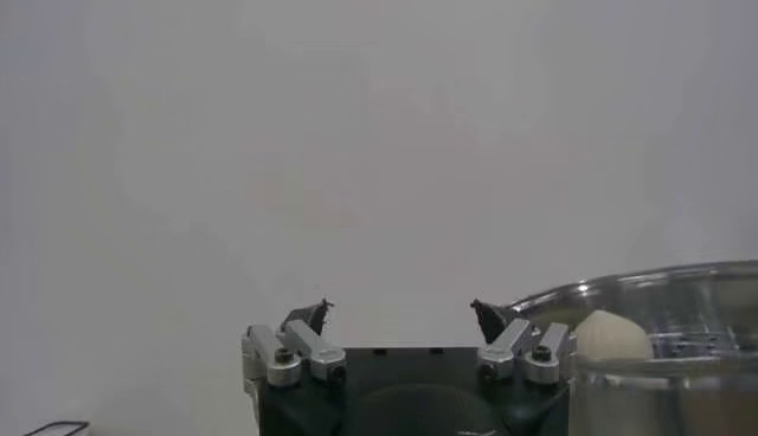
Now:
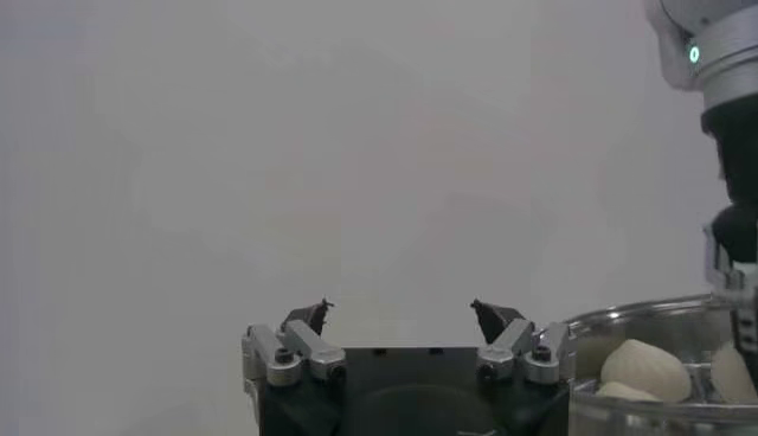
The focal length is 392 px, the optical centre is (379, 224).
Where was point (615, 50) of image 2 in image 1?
[592, 29]
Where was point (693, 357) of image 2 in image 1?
[657, 327]
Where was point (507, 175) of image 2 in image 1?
[484, 154]
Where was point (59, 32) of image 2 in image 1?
out of view
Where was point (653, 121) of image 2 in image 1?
[627, 102]
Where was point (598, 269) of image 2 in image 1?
[572, 247]
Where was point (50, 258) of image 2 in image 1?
[11, 235]
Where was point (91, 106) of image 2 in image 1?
[52, 74]
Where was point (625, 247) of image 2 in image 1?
[598, 225]
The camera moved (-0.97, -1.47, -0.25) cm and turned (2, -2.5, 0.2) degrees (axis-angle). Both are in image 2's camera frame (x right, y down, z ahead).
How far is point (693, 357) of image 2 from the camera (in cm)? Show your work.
In image 1: (657, 327)
Lens distortion: small
With the camera's turn undone = (657, 327) rotated by (-2, 2.5, -0.2) degrees = (687, 344)
Parallax in y = 344 - 357 = -13 px
Pixels from centre = 344 - 224 = 120 px
Depth = (focal length · move down - pixels from centre · move ahead) / parallax = (392 · (-1.47) - 120 · (-0.25)) / (-13) = (-576.24 - (-30)) / (-13) = -546.24 / (-13) = 42.0 cm
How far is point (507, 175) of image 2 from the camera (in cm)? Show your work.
In image 1: (484, 154)
Lens distortion: small
With the camera's turn undone = (484, 154) rotated by (-2, 2.5, -0.2) degrees = (502, 167)
Parallax in y = 167 - 175 = -8 px, too small to triangulate
Depth ≈ 63.9 cm
